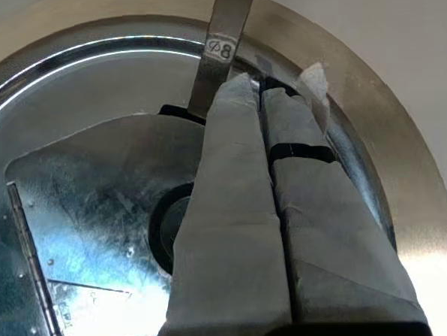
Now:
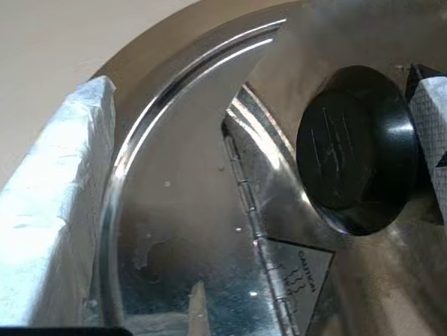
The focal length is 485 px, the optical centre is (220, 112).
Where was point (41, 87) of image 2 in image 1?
out of view
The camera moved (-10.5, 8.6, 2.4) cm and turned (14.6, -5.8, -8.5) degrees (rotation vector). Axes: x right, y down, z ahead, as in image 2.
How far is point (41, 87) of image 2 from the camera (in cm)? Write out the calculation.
Match in image 1: out of view, so can't triangulate
Depth ≈ 22.0 cm
